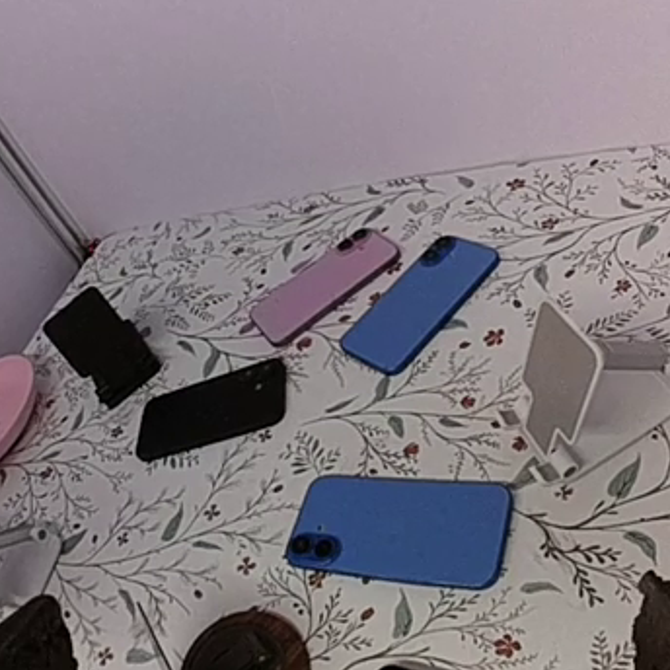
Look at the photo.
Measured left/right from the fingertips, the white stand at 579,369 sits 13 centimeters to the right.
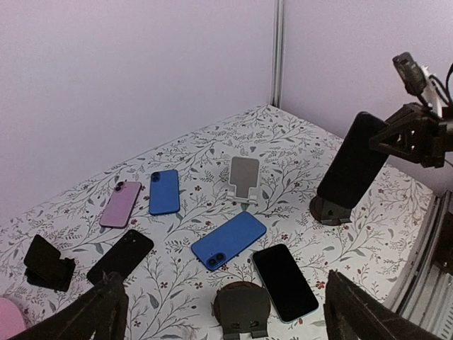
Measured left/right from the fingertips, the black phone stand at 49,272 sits 32 centimeters to the left.
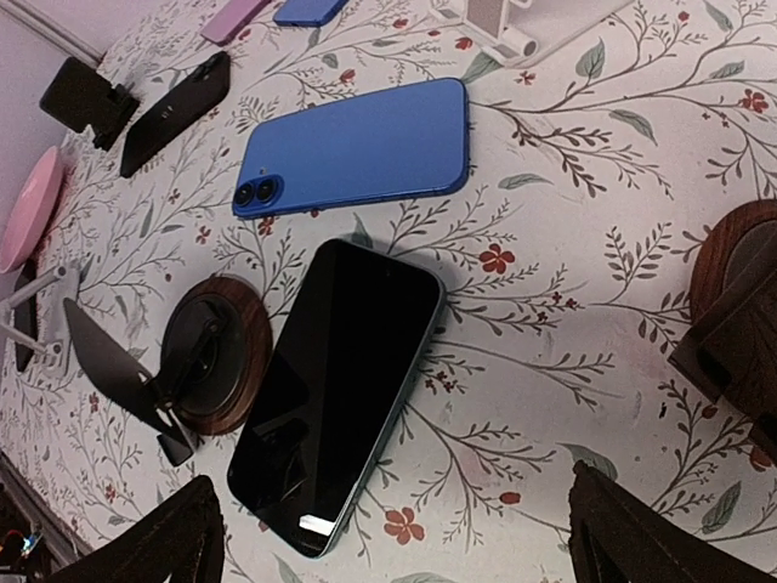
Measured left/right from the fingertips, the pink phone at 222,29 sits 16 centimeters to the left.
